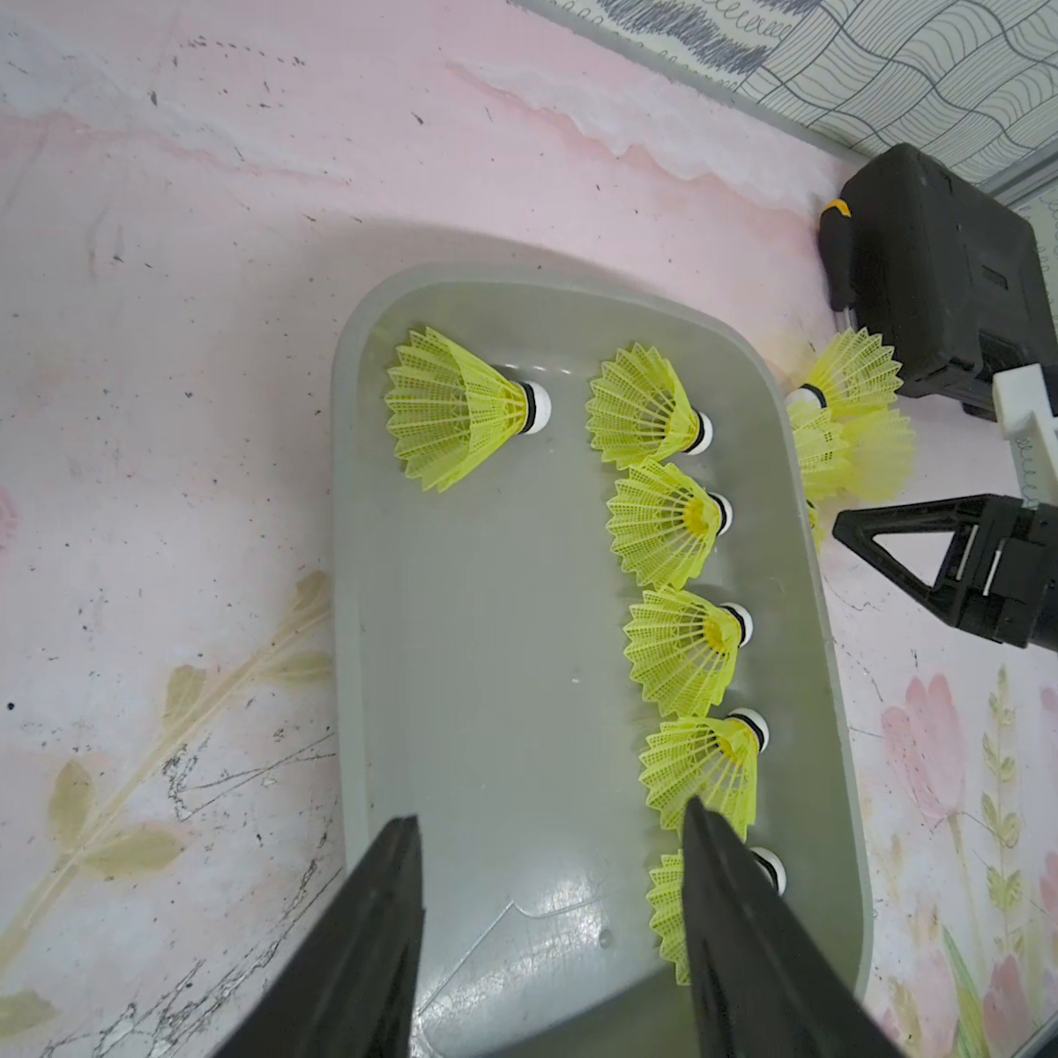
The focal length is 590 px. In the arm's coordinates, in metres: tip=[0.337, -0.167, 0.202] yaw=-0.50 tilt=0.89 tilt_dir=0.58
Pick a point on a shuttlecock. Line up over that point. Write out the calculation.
Shuttlecock: pixel (458, 409)
Going straight down, the gripper lands at: (370, 774)
Error right in the image ~ 0.030 m
Error up in the image ~ 0.136 m
Image right, in the arm's axes = (cos(yaw), sin(yaw)) = (cos(-0.50), sin(-0.50)) = (0.878, -0.479)
Image up, in the arm's axes = (-sin(yaw), cos(yaw)) = (0.479, 0.878)
Move = error right * image right + error up * image up = 0.030 * (0.878, -0.479) + 0.136 * (0.479, 0.878) = (0.091, 0.105) m
New position = tip + move = (0.337, -0.167) + (0.091, 0.105) = (0.428, -0.062) m
Distance to move = sqrt(0.091**2 + 0.105**2) = 0.139 m
Lined up before moving (within 0.02 m)? 0.139 >= 0.02, so no
